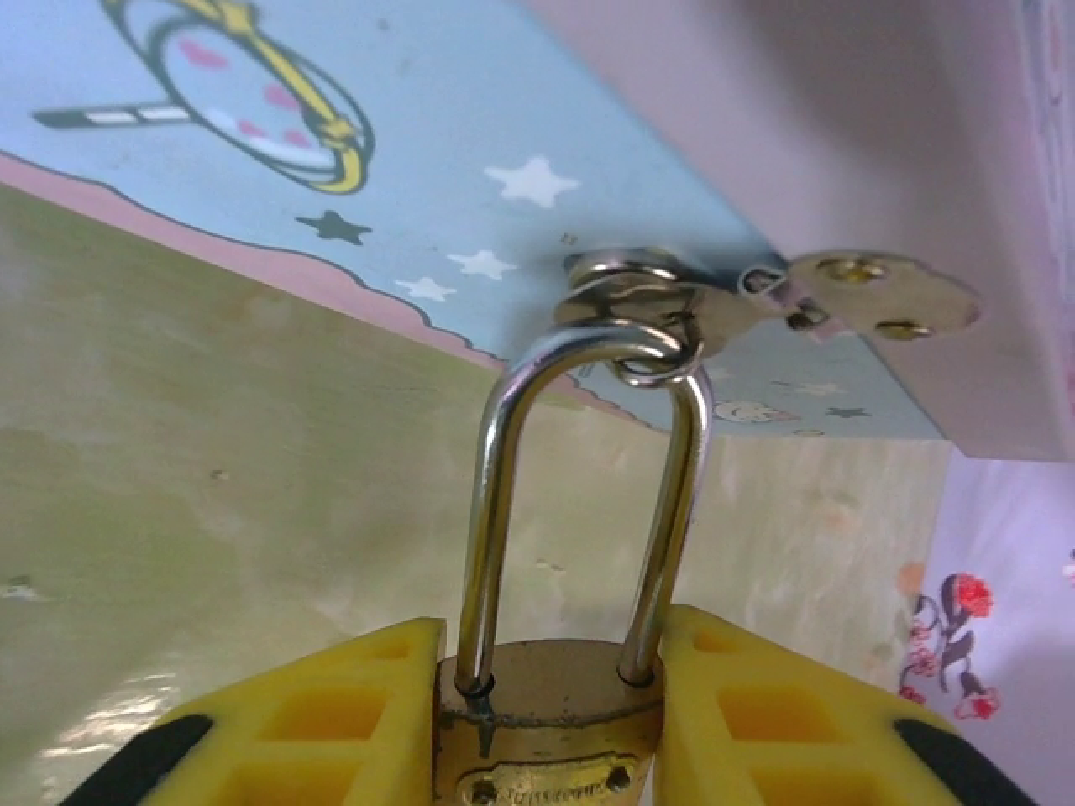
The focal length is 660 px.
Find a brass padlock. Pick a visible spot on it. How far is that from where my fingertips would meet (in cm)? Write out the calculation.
Where the fingertips would meet: at (545, 608), depth ≈ 9.5 cm
Brass padlock: at (543, 721), depth ≈ 7.2 cm
Ahead = object depth - fingertip depth = 7.2 - 9.5 = -2.3 cm
Right of the fingertips ≈ 0.0 cm
Down from the fingertips ≈ 0.5 cm
Straight-line distance = √(ahead² + right² + down²) = √((-2.3)² + 0.0² + 0.5²) = 2.4 cm
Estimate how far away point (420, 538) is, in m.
0.127
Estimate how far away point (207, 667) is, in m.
0.100
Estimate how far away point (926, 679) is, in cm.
50.5
